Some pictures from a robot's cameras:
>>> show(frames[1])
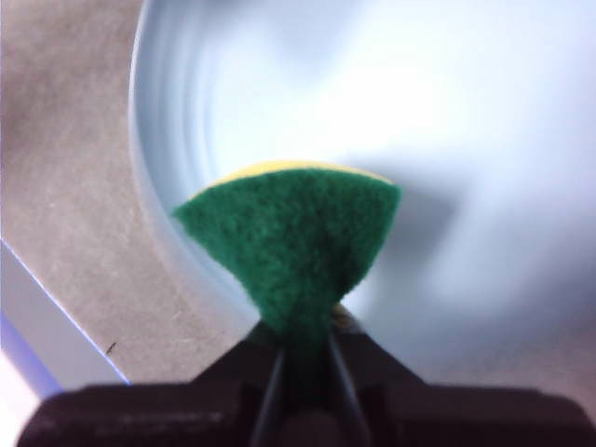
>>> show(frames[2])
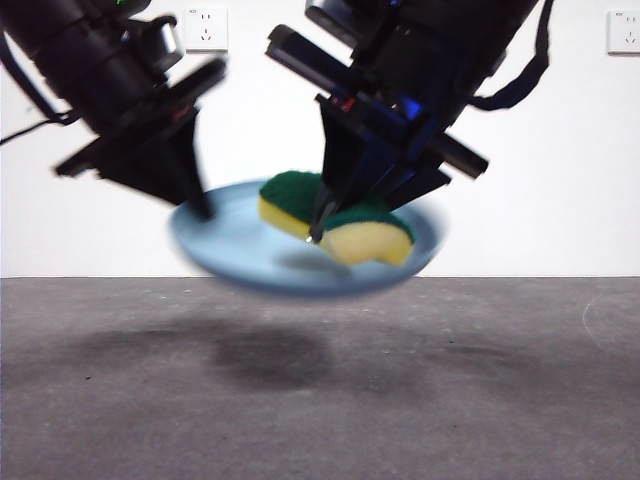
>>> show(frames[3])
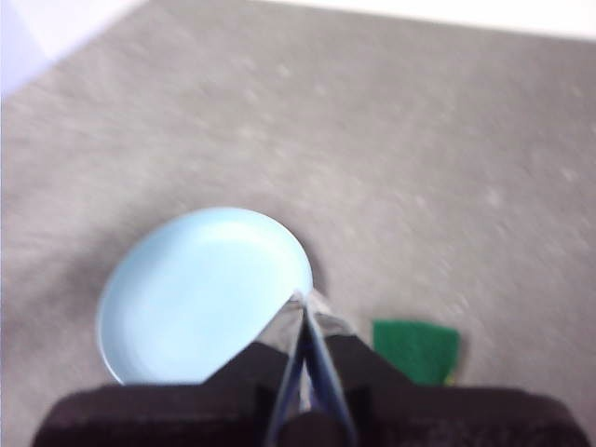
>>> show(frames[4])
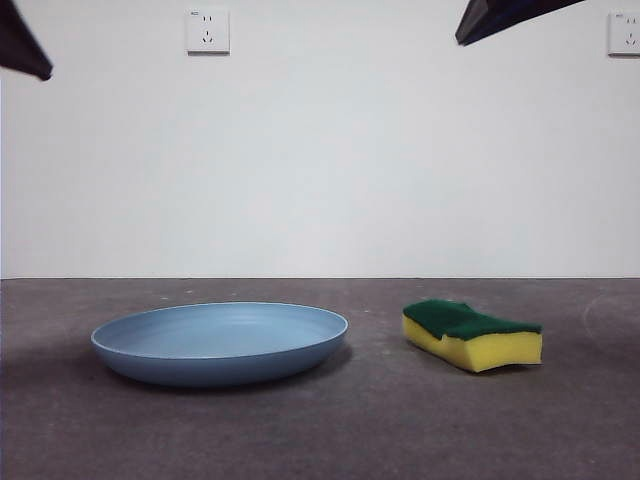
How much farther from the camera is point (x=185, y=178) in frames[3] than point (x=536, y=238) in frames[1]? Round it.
32 cm

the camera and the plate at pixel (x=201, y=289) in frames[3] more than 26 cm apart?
yes

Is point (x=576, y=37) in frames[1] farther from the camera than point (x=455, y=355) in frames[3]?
no

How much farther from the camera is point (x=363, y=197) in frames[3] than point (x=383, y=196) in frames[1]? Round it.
35 cm

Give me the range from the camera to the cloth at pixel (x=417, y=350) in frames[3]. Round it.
32 cm

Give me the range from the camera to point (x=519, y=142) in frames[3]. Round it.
49 cm

